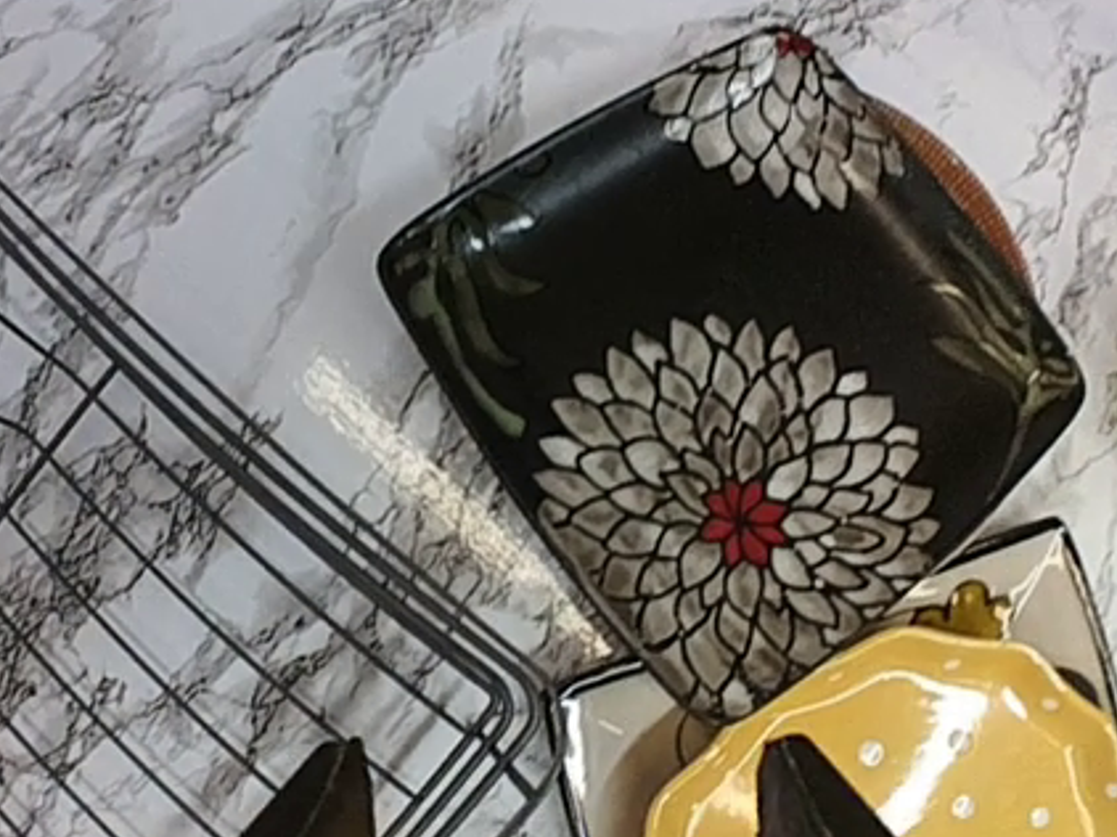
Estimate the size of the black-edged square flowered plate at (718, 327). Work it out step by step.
Real span ≈ 19.3 cm
Edge pixels: (572, 125), (914, 581)
Span in pixels = √((914 - 572)² + (581 - 125)²) = 570 px
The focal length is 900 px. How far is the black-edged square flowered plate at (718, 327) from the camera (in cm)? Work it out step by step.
Distance = focal length · real span / span in pixels = 900 · 19.3 / 570 = 30.5 cm
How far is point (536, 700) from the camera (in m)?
0.299
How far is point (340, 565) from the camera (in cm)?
31.3
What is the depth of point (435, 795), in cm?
28.7
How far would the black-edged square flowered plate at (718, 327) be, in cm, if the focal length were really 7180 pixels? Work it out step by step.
Distance = focal length · real span / span in pixels = 7180 · 19.3 / 570 = 243.1 cm
